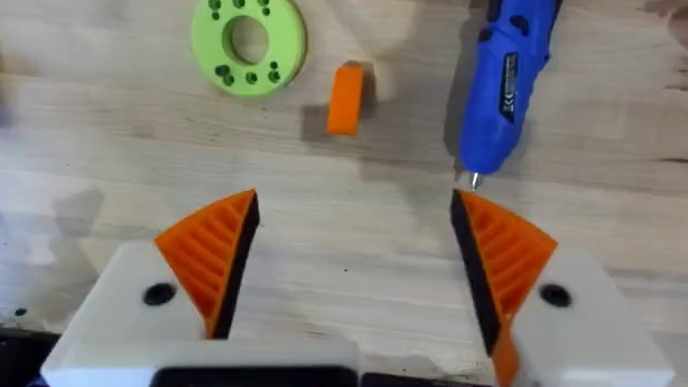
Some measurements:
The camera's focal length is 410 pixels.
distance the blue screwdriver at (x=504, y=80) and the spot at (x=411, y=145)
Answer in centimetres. Roughly 9.7 centimetres in a straight line.
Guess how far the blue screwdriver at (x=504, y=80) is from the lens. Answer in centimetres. It's 29.4 centimetres away.
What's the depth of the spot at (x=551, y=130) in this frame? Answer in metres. The depth is 0.348 metres.
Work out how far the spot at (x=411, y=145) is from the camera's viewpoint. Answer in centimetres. The camera is 36.1 centimetres from the spot at (x=411, y=145).
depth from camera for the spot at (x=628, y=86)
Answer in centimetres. About 32.9 centimetres from the camera.
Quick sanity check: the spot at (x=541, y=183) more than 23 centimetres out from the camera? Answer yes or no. yes
